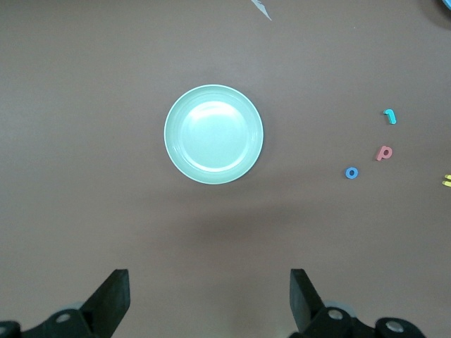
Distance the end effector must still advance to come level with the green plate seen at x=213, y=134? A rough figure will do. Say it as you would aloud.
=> forty-one centimetres
